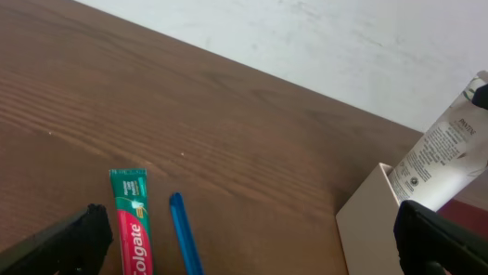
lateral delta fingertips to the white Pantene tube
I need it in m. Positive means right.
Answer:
0.185
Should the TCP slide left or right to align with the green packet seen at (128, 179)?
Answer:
left
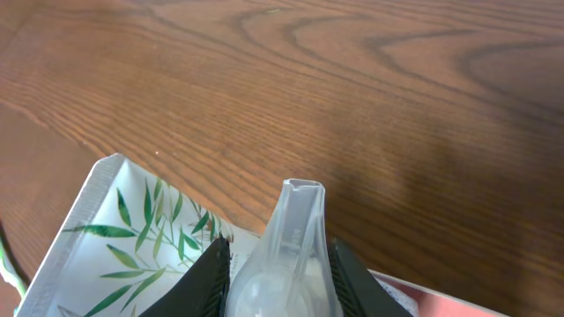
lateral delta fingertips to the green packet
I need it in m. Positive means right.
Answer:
-0.059
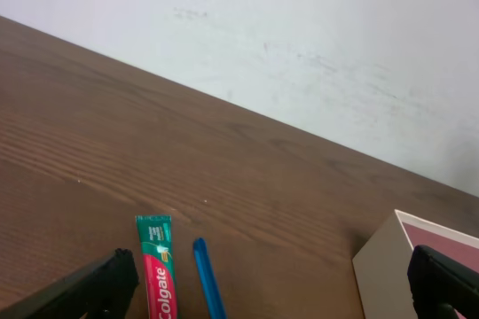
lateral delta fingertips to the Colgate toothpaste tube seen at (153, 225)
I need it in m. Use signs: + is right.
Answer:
-0.110
